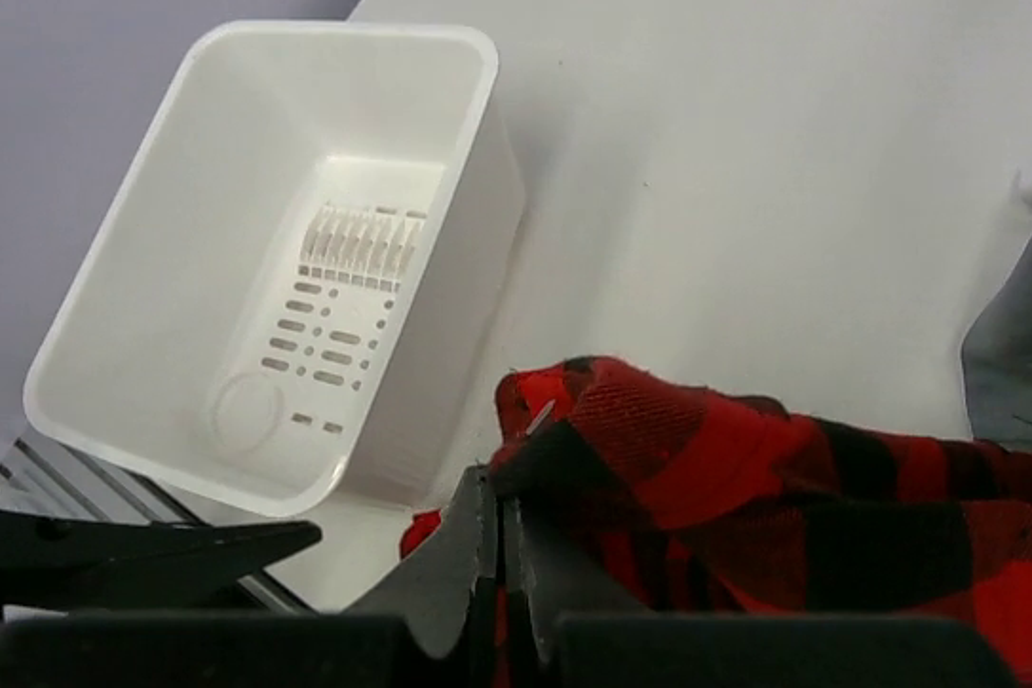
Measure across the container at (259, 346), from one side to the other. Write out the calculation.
Actual span ≈ 29.4 cm
Edges: (122, 185), (490, 319)
Span in pixels = √((490 − 122)² + (319 − 185)²) = 392 px
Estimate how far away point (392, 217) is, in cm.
64.7
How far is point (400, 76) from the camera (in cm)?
56.8
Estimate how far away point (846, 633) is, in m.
0.034
